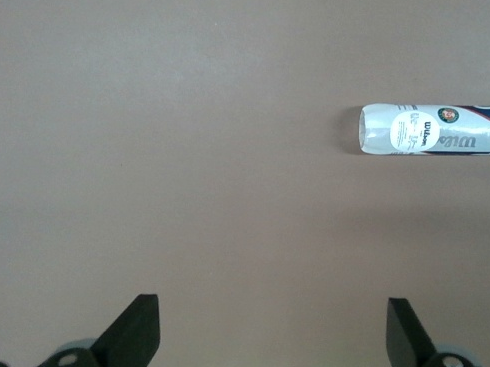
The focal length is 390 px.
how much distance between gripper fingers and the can The gap from the gripper tips to the can is around 44.8 centimeters.
